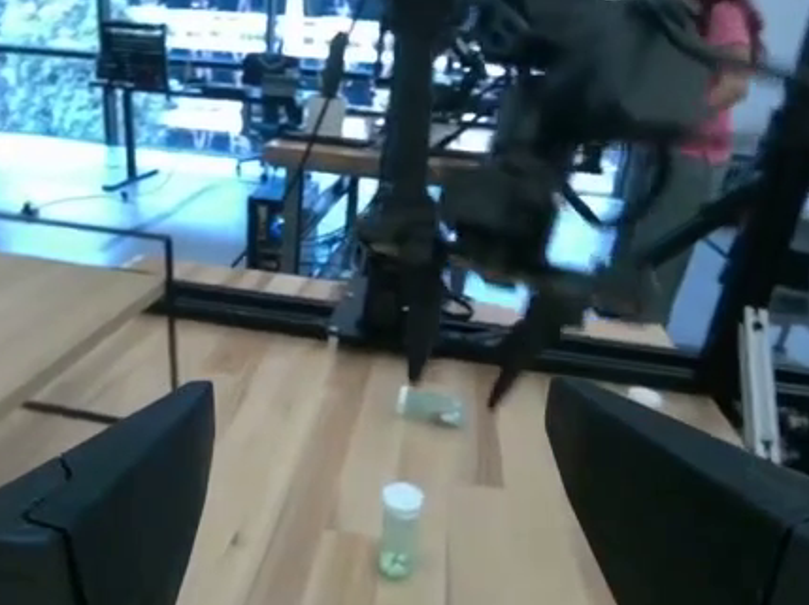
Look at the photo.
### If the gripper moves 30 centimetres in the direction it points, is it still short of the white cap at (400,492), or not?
Nope

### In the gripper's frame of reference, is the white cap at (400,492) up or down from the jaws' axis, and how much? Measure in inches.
It's 7.8 inches down in the gripper's frame.

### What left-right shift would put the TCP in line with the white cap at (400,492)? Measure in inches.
1.5 inches to the right or so.

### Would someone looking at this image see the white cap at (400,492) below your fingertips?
Yep.

